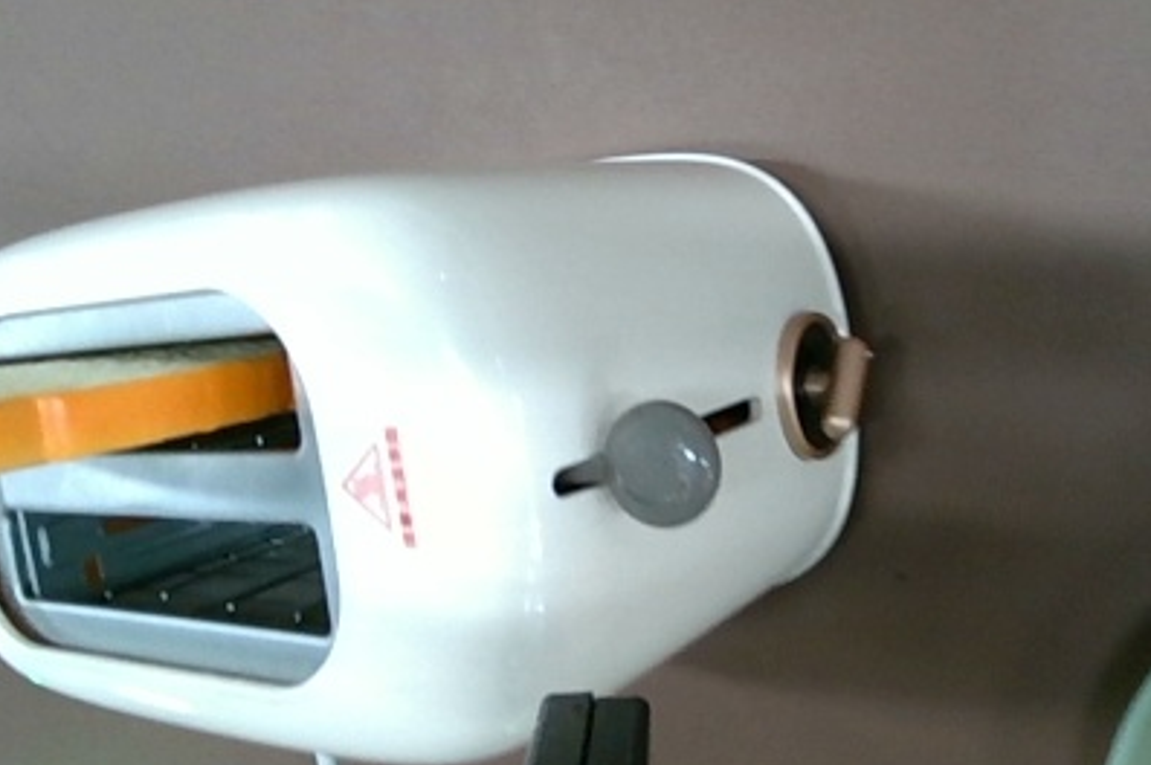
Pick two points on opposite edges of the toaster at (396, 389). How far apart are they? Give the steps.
True span ≈ 12.2 cm
Edge pixels: (381, 178), (423, 762)
Span in pixels = √((423 - 381)² + (762 - 178)²) = 586 px
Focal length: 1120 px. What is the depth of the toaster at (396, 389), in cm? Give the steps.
Depth = focal length · true span / span in pixels = 1120 · 12.2 / 586 = 23.3 cm
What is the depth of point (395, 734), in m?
0.233
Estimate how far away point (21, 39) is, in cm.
54.3
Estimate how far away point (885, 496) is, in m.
0.338
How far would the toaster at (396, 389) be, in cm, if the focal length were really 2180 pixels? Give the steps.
Depth = focal length · true span / span in pixels = 2180 · 12.2 / 586 = 45.4 cm
